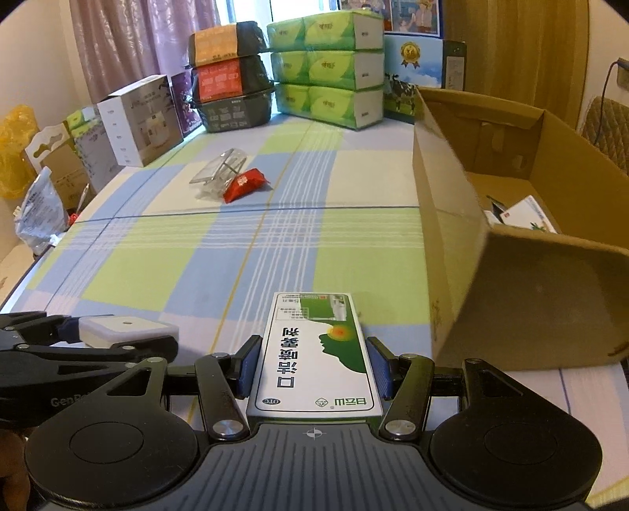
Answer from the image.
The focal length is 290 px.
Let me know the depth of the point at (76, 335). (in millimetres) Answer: 160
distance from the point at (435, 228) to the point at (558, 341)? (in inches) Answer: 5.4
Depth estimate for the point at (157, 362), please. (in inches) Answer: 3.3
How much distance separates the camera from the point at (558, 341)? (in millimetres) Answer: 149
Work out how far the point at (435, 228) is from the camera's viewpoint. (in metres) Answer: 0.233
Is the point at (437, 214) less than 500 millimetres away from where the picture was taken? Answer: Yes.
